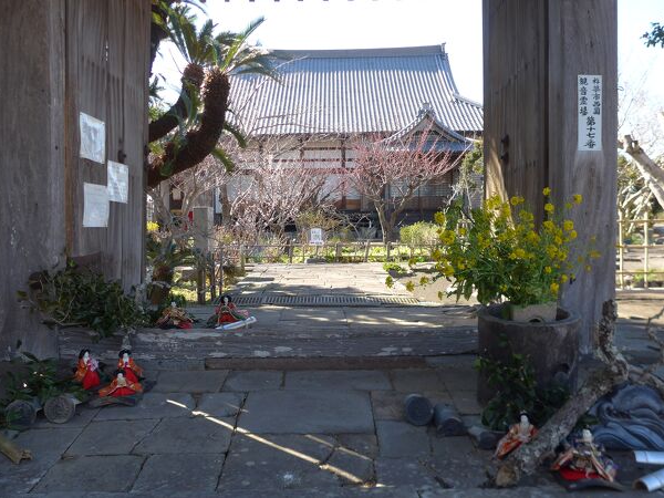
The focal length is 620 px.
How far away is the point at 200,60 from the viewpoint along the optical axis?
9.05 meters

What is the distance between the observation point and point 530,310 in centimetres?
372

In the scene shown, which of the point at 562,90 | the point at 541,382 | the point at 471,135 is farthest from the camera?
the point at 471,135

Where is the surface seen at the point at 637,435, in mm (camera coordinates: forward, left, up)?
(3251, -1611, -982)

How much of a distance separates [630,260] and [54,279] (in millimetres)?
14199

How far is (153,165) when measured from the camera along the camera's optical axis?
28.2 feet

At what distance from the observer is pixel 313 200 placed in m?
19.1

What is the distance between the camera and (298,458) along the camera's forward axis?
3.20 meters

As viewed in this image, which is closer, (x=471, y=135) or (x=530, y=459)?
(x=530, y=459)

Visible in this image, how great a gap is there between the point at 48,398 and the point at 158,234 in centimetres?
799

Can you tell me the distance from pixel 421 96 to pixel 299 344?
23.6 metres

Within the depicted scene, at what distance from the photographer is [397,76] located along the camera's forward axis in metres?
28.5

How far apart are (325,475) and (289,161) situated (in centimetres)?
1547

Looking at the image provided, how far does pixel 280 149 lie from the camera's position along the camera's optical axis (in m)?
17.7

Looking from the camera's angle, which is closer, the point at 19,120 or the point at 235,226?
the point at 19,120

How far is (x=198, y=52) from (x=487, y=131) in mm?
4603

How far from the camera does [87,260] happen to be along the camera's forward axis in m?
4.58

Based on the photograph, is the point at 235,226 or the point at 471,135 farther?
the point at 471,135

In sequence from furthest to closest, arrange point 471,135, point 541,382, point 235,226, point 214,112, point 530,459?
point 471,135 → point 235,226 → point 214,112 → point 541,382 → point 530,459

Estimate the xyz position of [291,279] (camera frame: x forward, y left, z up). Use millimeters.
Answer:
(11457, 747, -563)

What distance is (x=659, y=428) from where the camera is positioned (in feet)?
10.7

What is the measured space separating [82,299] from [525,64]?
12.7ft

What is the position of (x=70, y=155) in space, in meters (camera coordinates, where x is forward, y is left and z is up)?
(4.24, 1.79, 0.64)
